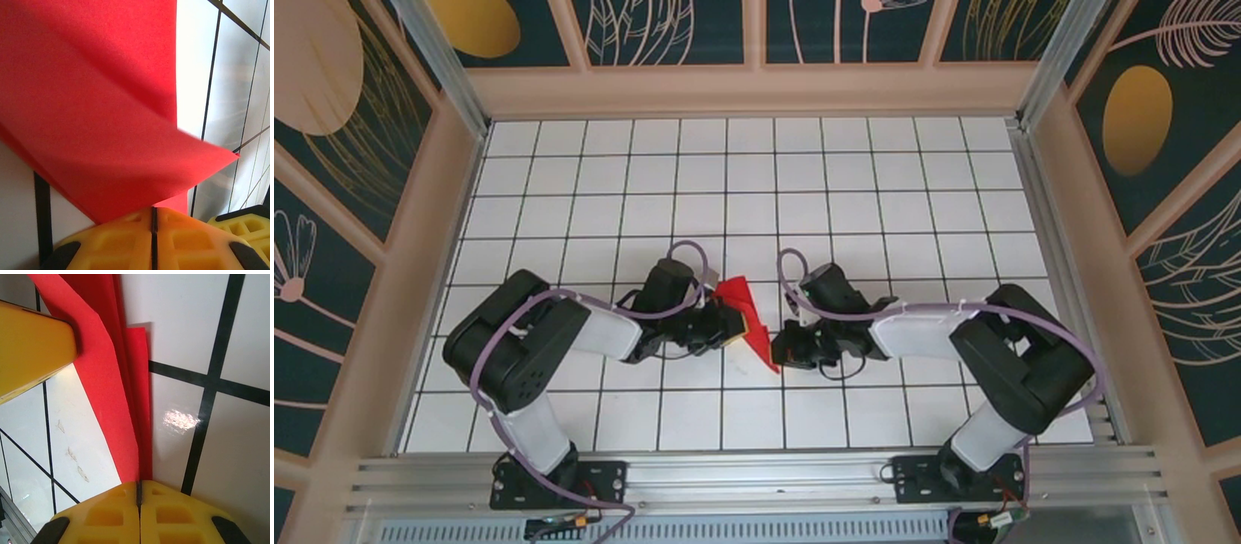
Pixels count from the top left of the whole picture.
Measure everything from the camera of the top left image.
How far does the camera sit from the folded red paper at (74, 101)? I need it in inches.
2.3
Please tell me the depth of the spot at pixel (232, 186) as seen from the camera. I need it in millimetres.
223
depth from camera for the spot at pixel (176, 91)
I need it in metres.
0.099
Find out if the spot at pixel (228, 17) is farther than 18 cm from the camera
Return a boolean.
false
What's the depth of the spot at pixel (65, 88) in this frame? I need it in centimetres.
5.6
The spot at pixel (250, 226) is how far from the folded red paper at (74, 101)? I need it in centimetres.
14.8
